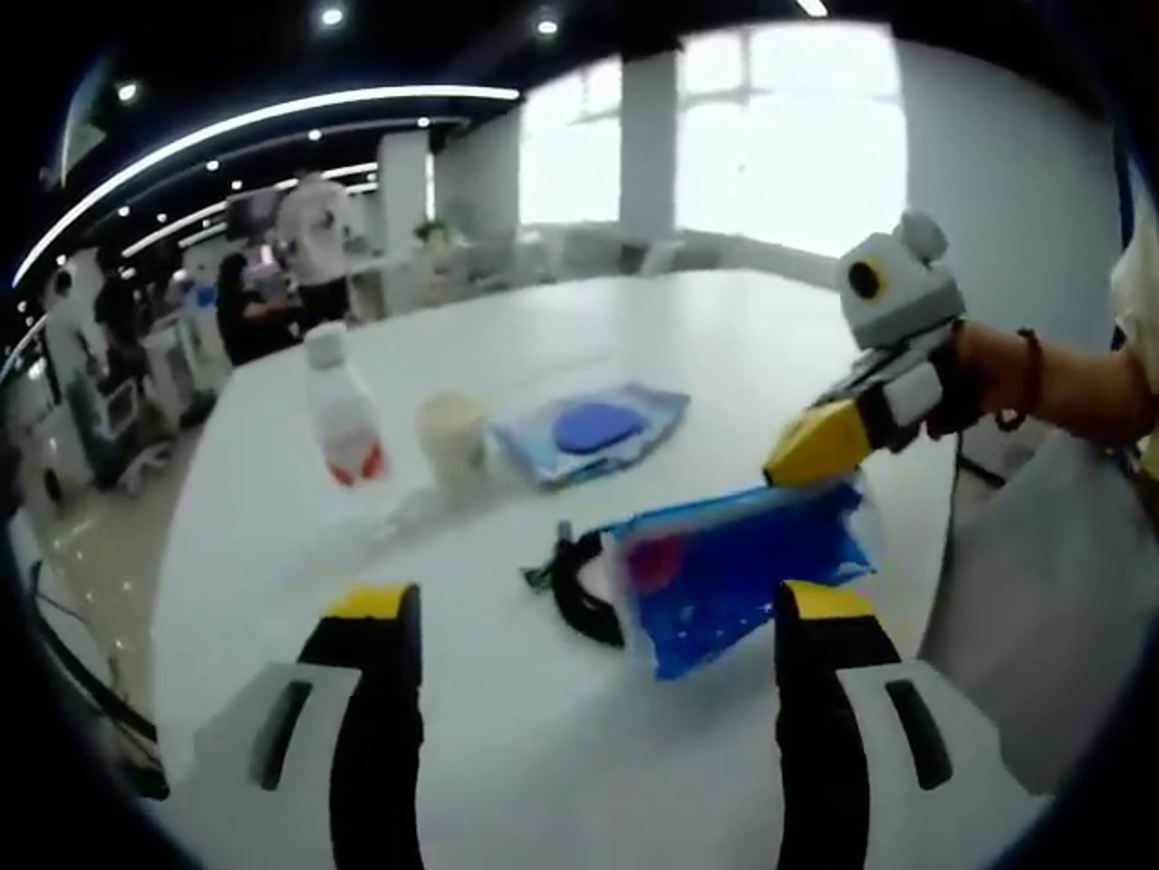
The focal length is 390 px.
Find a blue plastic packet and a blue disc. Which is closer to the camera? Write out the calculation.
Blue plastic packet: pixel (698, 570), depth ≈ 12.8 cm
Blue disc: pixel (589, 426), depth ≈ 41.8 cm
Depths: 12.8 < 41.8
Closer to the camera: blue plastic packet
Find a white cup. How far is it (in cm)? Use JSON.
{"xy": [453, 417], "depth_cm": 30.9}
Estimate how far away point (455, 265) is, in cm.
286.8
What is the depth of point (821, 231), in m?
1.88
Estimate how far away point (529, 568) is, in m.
0.25
